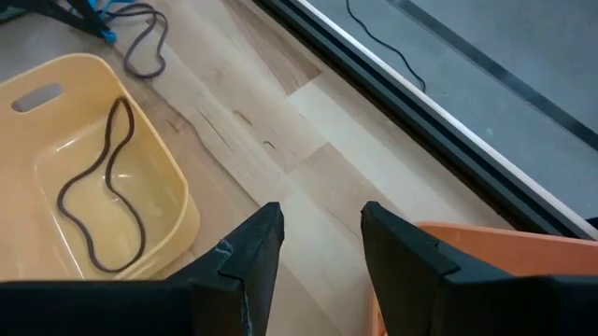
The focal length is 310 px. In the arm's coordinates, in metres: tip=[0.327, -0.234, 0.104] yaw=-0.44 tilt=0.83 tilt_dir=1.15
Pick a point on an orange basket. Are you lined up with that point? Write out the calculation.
Orange basket: pixel (485, 245)
Where the gripper would land if it went straight down: (316, 264)
Error right in the image ≈ 0.092 m
Error up in the image ≈ 0.002 m
Image right, in the arm's axes = (cos(yaw), sin(yaw)) = (cos(-0.44), sin(-0.44)) = (0.905, -0.426)
Image up, in the arm's axes = (-sin(yaw), cos(yaw)) = (0.426, 0.905)
Move = error right · image right + error up · image up = 0.092 · (0.905, -0.426) + 0.002 · (0.426, 0.905) = (0.084, -0.037) m
New position = tip + move = (0.327, -0.234) + (0.084, -0.037) = (0.411, -0.271) m
Length of the move = √(0.084² + (-0.037)²) = 0.092 m
Lined up (within 0.02 m)? 0.092 ≥ 0.02, so no
